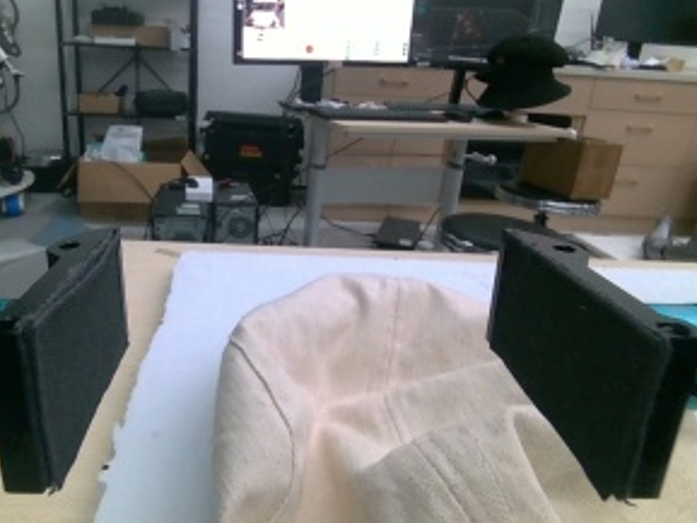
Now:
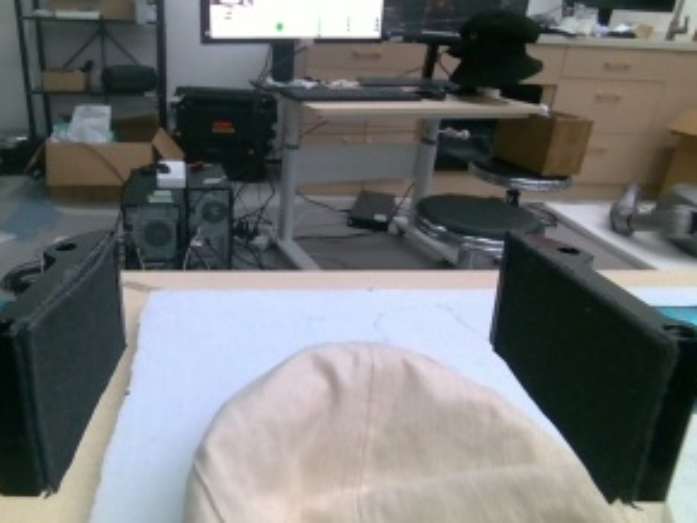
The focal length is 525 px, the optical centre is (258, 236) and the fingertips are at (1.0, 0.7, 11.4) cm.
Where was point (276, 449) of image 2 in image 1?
[306, 343]
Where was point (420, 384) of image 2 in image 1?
[445, 304]
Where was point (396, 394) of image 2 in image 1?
[422, 313]
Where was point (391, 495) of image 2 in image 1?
[417, 385]
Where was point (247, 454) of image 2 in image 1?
[279, 339]
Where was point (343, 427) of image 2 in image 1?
[370, 339]
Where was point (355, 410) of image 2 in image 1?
[382, 325]
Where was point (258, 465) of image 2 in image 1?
[289, 352]
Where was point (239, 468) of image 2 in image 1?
[273, 348]
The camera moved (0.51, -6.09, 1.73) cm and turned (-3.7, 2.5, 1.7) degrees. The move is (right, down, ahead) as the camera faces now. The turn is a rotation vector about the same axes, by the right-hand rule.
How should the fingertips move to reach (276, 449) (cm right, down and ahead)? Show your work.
Match in image 1: (306, 343)
Lens distortion: small
With the camera's turn undone = (306, 343) rotated by (3.7, -2.5, -1.7) degrees = (285, 307)
Shift in y = 307 − 449 = -142 px
Pixels from centre = 307 − 236 = 71 px
Depth = (focal length × move down − pixels from centre × move ahead) / shift = (525 × (-6.09) − 71 × 1.73) / (-142) = (-3197.25 − 122.83) / (-142) = -3320.08 / (-142) = 23.4 cm
Right of the camera = (x − centre x) × depth / focal length = (276 − 258) × 23.4 / 525 = 0.8 cm
Down from the camera = (y − centre y) × depth / focal length = (449 − 236) × 23.4 / 525 = 9.5 cm
From the fingertips = (right, down, depth) − fingertips = (0.8, 9.5, 23.4) − (1.0, 0.7, 11.4) = (-0.2, 8.8, 12.0) cm
Between the fingers? no
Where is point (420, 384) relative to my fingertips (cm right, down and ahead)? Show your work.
Match in image 1: (445, 304)
Lens distortion: small
With the camera's turn undone = (445, 304) rotated by (3.7, -2.5, -1.7) degrees = (420, 264)
Shift in y = 264 − 384 = -120 px
Pixels from centre = 264 − 236 = 28 px
Depth = (focal length × move down − pixels from centre × move ahead) / shift = (525 × (-6.09) − 28 × 1.73) / (-120) = (-3197.25 − 48.44) / (-120) = -3245.69 / (-120) = 27.0 cm
Right of the camera = (x − centre x) × depth / focal length = (420 − 258) × 27.0 / 525 = 8.3 cm
Down from the camera = (y − centre y) × depth / focal length = (384 − 236) × 27.0 / 525 = 7.6 cm
From the fingertips = (right, down, depth) − fingertips = (8.3, 7.6, 27.0) − (1.0, 0.7, 11.4) = (7.3, 6.9, 15.6) cm
Between the fingers? no
